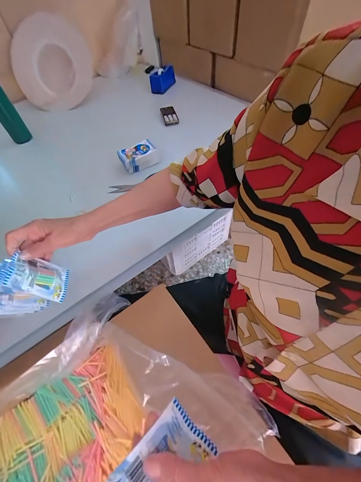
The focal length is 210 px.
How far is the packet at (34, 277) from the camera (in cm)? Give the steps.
Edge pixels: (0, 266), (67, 287)
True size ≈ 12.0 cm
Size in the image = √((67 - 0)² + (287 - 266)²) = 70 px
Distance from the camera = focal length × true size / size in the image = 210 × 12.0 / 70 = 36.0 cm
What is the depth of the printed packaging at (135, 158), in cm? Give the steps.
Edge pixels: (121, 163), (156, 149)
True size ≈ 11.6 cm
Size in the image = √((156 - 121)² + (163 - 149)²) = 38 px
Distance from the camera = focal length × true size / size in the image = 210 × 11.6 / 38 = 64.1 cm
